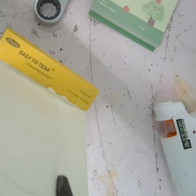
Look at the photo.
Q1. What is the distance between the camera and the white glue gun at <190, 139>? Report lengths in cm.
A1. Approx. 26 cm

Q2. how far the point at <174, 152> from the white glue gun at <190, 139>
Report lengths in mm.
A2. Approx. 21 mm

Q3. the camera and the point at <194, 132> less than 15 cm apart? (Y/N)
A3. N

